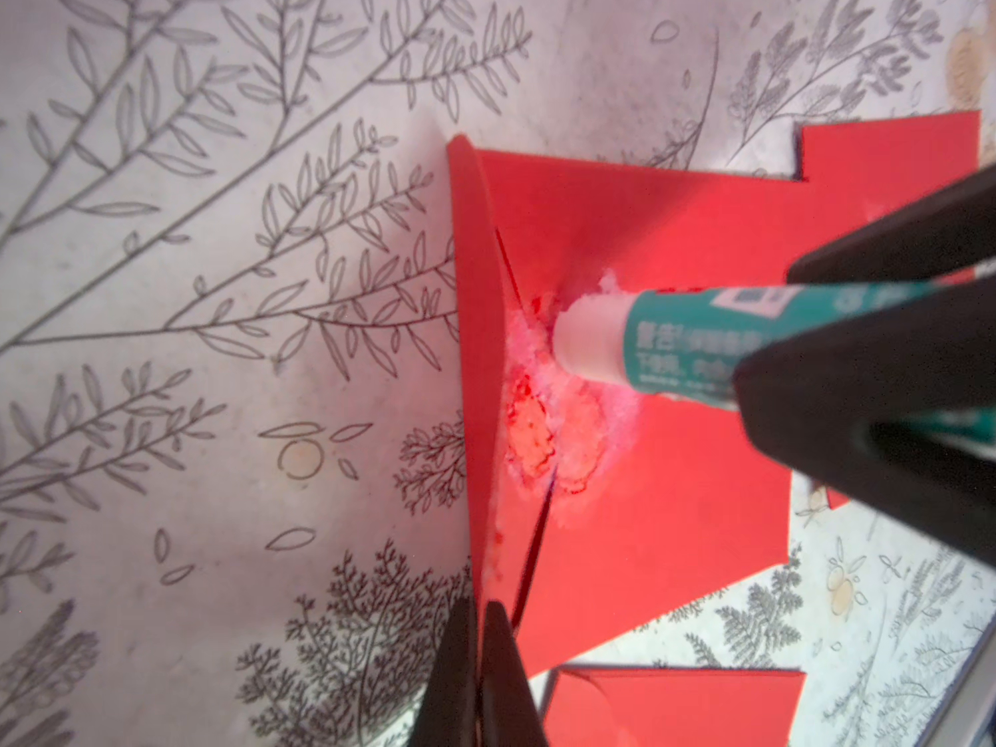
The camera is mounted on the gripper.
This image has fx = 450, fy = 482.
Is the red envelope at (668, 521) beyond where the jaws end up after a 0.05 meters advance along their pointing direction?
Nope
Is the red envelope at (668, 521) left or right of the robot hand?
Right, as far as I can tell.
